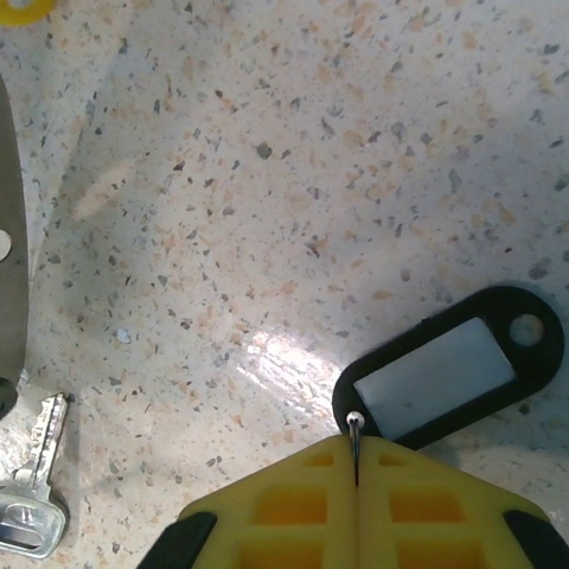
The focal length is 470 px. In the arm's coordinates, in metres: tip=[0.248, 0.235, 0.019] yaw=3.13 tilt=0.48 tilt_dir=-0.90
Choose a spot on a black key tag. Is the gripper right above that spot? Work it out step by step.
Black key tag: pixel (445, 373)
Where the gripper would land: (370, 443)
Gap right in the image ~ 0.016 m
Gap up in the image ~ 0.017 m
Image right, in the arm's axes = (cos(yaw), sin(yaw)) = (cos(3.13), sin(3.13)) = (-1.000, 0.012)
Image up, in the arm's axes = (-sin(yaw), cos(yaw)) = (-0.012, -1.000)
Move = gap right * image right + gap up * image up = 0.016 * (-1.000, 0.012) + 0.017 * (-0.012, -1.000) = (-0.016, -0.017) m
New position = tip + move = (0.248, 0.235) + (-0.016, -0.017) = (0.232, 0.218) m
Distance to move = sqrt((-0.016)**2 + (-0.017)**2) = 0.023 m
Lined up (within 0.02 m)? 0.023 >= 0.02, so no
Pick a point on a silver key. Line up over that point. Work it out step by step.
Silver key: pixel (24, 498)
Where the gripper would land: (370, 443)
Gap right in the image ~ -0.111 m
Gap up in the image ~ -0.033 m
Image right, in the arm's axes = (cos(yaw), sin(yaw)) = (cos(3.13), sin(3.13)) = (-1.000, 0.012)
Image up, in the arm's axes = (-sin(yaw), cos(yaw)) = (-0.012, -1.000)
Move = gap right * image right + gap up * image up = -0.111 * (-1.000, 0.012) + (-0.033) * (-0.012, -1.000) = (0.111, 0.032) m
New position = tip + move = (0.248, 0.235) + (0.111, 0.032) = (0.359, 0.267) m
Distance to move = sqrt(0.111**2 + 0.032**2) = 0.116 m
Already lined up (within 0.02 m)? 0.116 >= 0.02, so no
